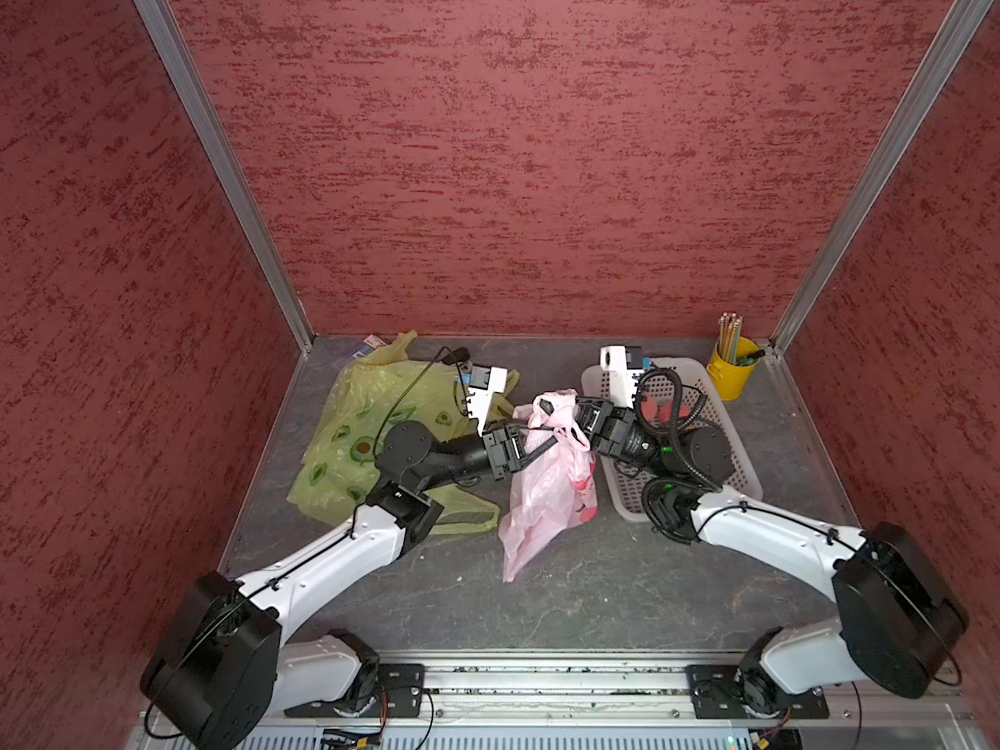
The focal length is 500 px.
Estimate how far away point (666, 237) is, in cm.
103.8
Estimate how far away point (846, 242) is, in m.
1.026
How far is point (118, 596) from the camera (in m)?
0.689
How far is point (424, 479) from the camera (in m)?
0.600
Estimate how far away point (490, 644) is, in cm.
79.9
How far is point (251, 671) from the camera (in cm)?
40.9
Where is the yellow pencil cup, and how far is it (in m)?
(733, 381), 1.084 m
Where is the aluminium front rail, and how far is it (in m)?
(483, 692), 0.769 m
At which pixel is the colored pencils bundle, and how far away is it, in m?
(730, 324), 1.022 m
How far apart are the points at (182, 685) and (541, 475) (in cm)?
40.4
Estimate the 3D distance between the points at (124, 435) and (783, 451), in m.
1.164
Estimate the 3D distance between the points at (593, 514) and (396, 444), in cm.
32.1
